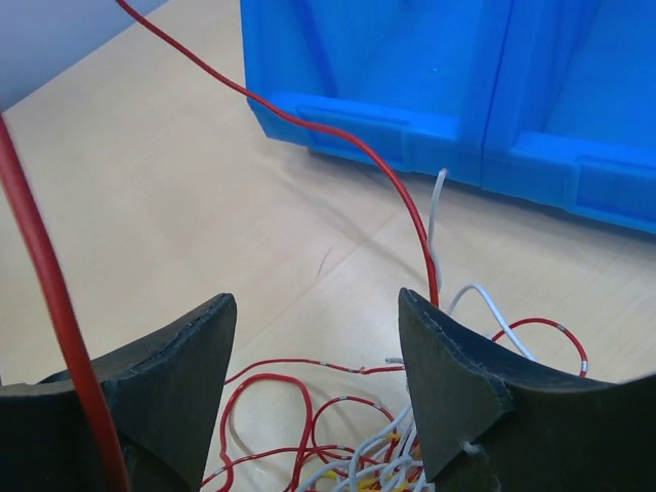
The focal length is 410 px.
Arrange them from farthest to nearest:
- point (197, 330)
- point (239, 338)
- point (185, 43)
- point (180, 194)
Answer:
1. point (185, 43)
2. point (180, 194)
3. point (239, 338)
4. point (197, 330)

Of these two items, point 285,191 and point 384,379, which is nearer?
point 384,379

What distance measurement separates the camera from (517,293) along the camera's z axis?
201 millimetres

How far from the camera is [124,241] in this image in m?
0.307

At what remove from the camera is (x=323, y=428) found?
19.3 centimetres

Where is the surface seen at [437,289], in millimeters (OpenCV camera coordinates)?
(56, 21, 212)

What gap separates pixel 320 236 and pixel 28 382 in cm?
21.4

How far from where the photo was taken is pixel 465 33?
1.029 ft

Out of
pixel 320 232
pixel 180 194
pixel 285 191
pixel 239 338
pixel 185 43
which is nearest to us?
pixel 239 338

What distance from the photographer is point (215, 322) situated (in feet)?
0.396

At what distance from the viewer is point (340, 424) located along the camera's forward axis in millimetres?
192

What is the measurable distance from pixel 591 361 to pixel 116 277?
0.293m

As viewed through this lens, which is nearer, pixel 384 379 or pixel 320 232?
pixel 384 379

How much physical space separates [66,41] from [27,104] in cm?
11.6

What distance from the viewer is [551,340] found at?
0.605 feet

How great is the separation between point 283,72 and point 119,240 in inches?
6.99

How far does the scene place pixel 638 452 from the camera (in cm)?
3.8

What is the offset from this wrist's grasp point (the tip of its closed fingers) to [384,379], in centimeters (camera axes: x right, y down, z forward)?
(3.2, 4.4, 4.8)

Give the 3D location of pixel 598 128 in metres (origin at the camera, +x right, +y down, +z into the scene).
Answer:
(0.159, -0.071, 0.237)

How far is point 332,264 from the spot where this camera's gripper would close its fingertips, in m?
0.093

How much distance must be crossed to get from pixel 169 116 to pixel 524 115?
0.320 m

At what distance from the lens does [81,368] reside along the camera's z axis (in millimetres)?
64

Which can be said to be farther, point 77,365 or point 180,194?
point 180,194

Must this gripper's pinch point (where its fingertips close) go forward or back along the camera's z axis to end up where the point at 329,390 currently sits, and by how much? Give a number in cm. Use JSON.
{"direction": "forward", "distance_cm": 5.3}

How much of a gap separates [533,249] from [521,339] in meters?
0.050

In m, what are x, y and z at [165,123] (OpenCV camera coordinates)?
(-0.154, -0.118, 0.378)

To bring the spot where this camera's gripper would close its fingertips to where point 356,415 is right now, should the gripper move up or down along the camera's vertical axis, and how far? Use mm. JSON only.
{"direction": "down", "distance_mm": 60}
